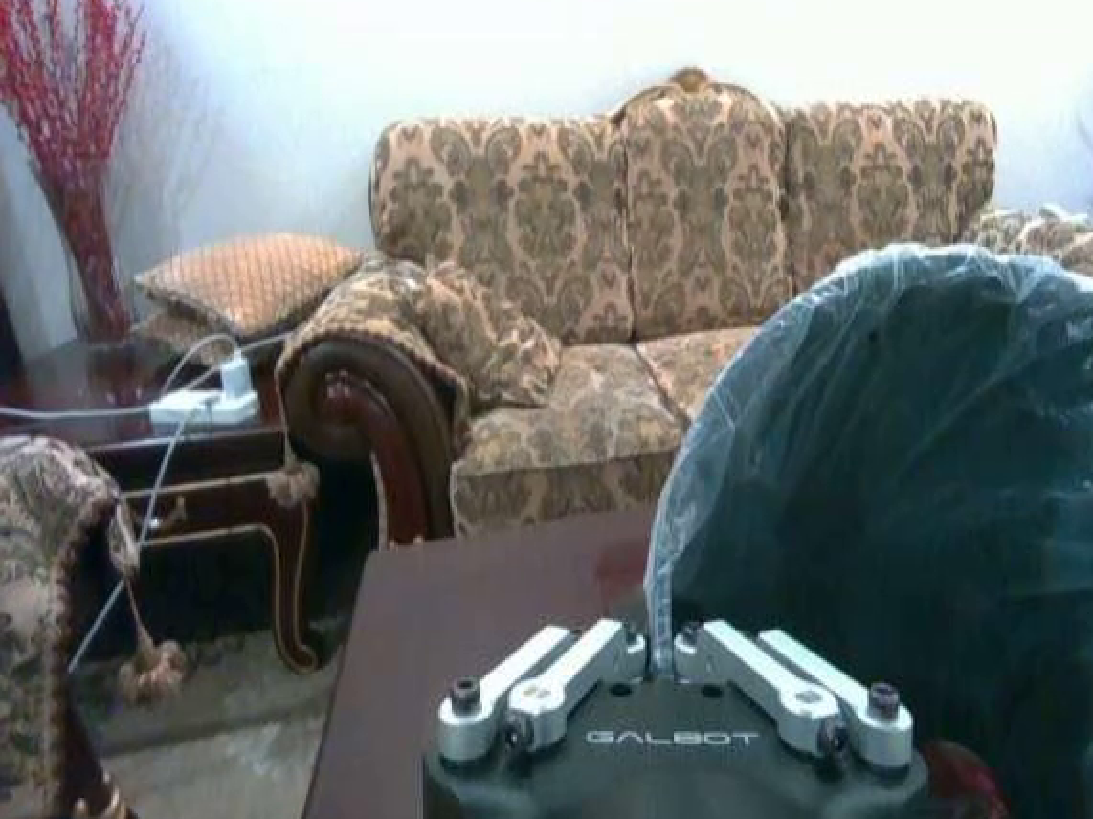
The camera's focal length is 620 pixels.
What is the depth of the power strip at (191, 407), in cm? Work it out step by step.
Actual size ≈ 23.5 cm
Opposite edges: (150, 407), (257, 407)
Apparent size = 257 - 150 = 107 px
Distance from the camera = focal length * actual size / apparent size = 620 * 23.5 / 107 = 136.2 cm
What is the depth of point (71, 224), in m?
1.733
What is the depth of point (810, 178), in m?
2.021
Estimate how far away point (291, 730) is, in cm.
139.4
